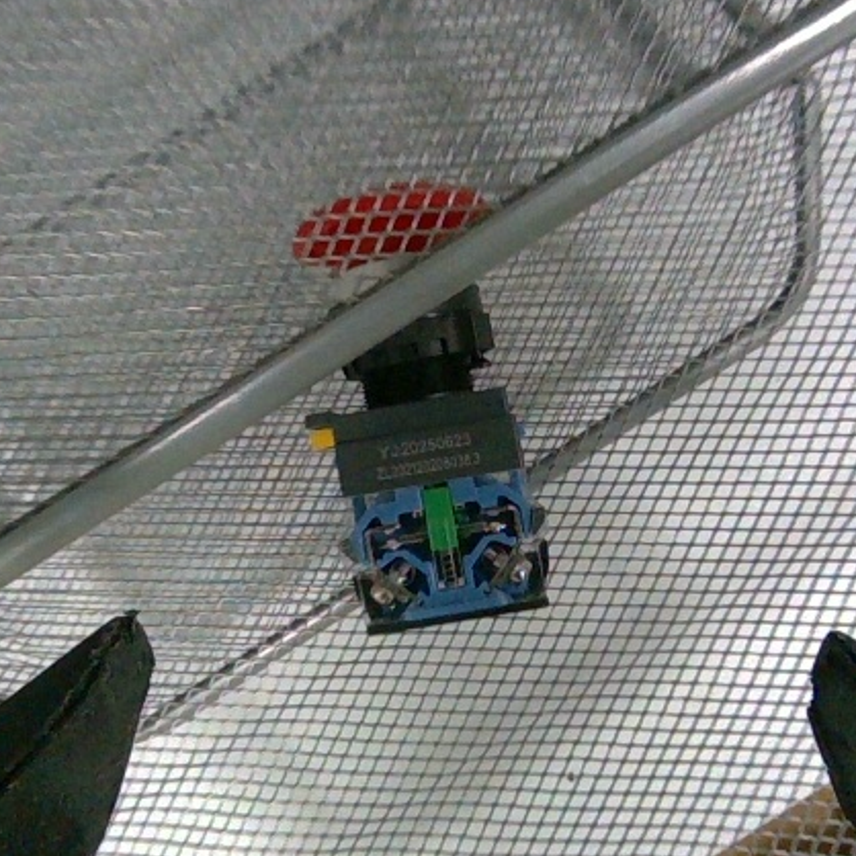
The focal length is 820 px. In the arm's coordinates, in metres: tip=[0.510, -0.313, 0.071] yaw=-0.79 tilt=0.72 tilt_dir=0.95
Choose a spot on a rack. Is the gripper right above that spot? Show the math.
Rack: at (353, 345)
Where the gripper would land: (474, 618)
Gap right in the image ~ -0.016 m
Gap up in the image ~ 0.037 m
Image right, in the arm's axes = (cos(yaw), sin(yaw)) = (cos(-0.79), sin(-0.79)) = (0.704, -0.710)
Image up, in the arm's axes = (-sin(yaw), cos(yaw)) = (0.710, 0.704)
Move = gap right * image right + gap up * image up = -0.016 * (0.704, -0.710) + 0.037 * (0.710, 0.704) = (0.015, 0.037) m
Goal = tip + move = (0.510, -0.313) + (0.015, 0.037) = (0.525, -0.276) m
Distance to move = sqrt(0.015**2 + 0.037**2) = 0.040 m
Lined up (within 0.02 m)? 0.040 >= 0.02, so no
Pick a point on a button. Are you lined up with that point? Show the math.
Button: at (426, 461)
Where the gripper would land: (474, 618)
Gap right in the image ~ -0.009 m
Gap up in the image ~ 0.027 m
Image right, in the arm's axes = (cos(yaw), sin(yaw)) = (cos(-0.79), sin(-0.79)) = (0.704, -0.710)
Image up, in the arm's axes = (-sin(yaw), cos(yaw)) = (0.710, 0.704)
Move = gap right * image right + gap up * image up = -0.009 * (0.704, -0.710) + 0.027 * (0.710, 0.704) = (0.013, 0.025) m
Goal = tip + move = (0.510, -0.313) + (0.013, 0.025) = (0.523, -0.288) m
Distance to move = sqrt(0.013**2 + 0.025**2) = 0.028 m
Lined up (within 0.02 m)? 0.028 >= 0.02, so no
